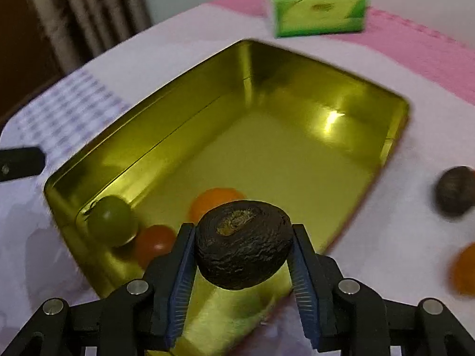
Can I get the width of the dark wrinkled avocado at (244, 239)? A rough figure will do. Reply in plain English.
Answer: Close to 0.04 m.
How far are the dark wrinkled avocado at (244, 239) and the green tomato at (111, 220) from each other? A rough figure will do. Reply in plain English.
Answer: Around 0.12 m, point to point.
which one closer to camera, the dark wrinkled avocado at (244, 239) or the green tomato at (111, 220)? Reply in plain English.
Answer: That would be the dark wrinkled avocado.
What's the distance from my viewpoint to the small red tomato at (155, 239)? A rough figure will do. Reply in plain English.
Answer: 0.17 m or so.
